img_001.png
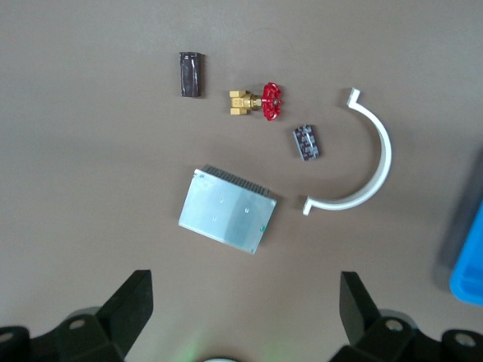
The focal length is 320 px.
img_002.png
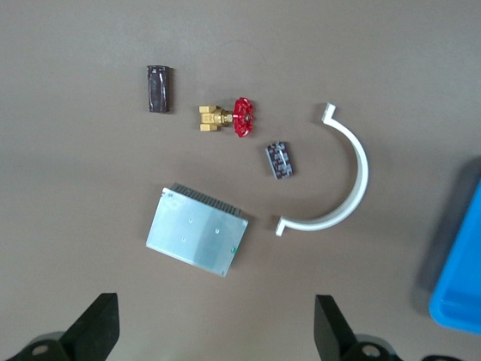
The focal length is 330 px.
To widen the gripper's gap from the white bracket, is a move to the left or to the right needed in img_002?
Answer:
Left
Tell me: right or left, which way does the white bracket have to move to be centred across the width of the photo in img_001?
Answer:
Left
